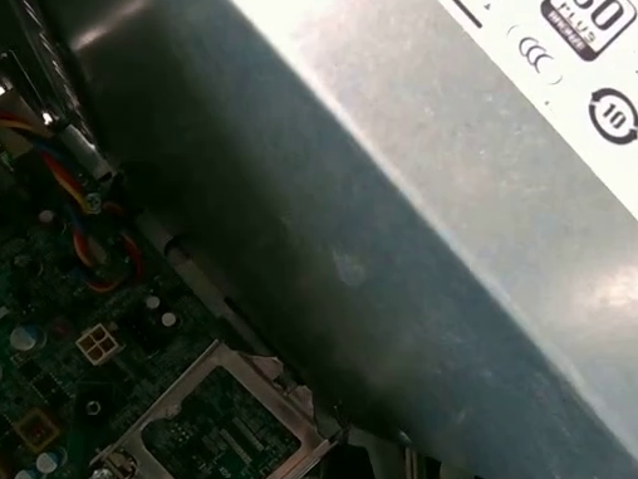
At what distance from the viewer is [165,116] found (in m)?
0.09

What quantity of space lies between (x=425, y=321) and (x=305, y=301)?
0.144 feet

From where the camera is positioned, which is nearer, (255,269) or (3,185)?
(255,269)

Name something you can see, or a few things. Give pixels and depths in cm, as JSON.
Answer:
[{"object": "grey power supply", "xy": [440, 204], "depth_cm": 4.8}]

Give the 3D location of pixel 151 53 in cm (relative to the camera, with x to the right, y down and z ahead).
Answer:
(-2.5, -2.8, 7.6)

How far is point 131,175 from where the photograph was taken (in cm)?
17.2

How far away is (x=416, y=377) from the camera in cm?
8.1

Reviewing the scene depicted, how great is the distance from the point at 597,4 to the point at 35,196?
0.17m

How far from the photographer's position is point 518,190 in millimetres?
50

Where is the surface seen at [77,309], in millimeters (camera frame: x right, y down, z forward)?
(-83, 24, 167)

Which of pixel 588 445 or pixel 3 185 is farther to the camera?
pixel 3 185

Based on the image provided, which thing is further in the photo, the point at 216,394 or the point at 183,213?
the point at 216,394

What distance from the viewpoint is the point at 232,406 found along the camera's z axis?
172mm

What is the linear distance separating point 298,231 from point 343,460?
0.08m

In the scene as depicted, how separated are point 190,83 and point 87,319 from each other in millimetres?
124

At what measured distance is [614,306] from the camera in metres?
0.05

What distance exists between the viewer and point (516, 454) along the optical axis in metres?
0.07

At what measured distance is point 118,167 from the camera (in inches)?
7.15
